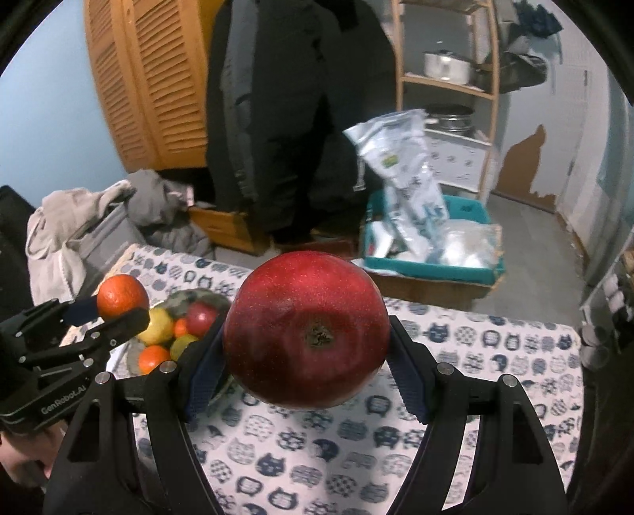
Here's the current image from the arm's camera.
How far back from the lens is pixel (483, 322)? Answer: 0.329 m
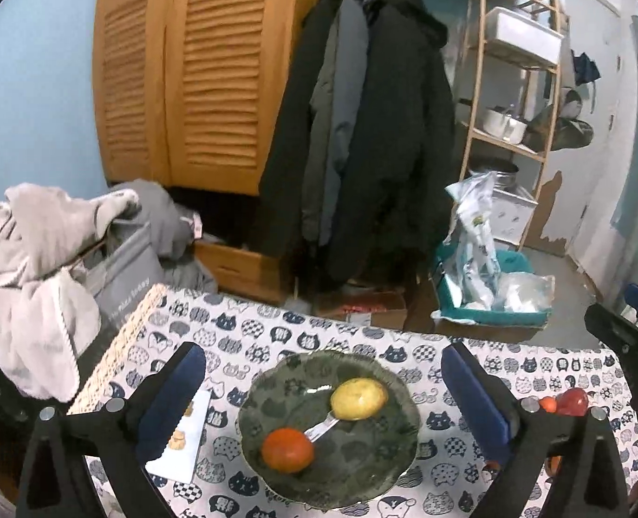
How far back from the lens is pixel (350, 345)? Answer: 0.477 m
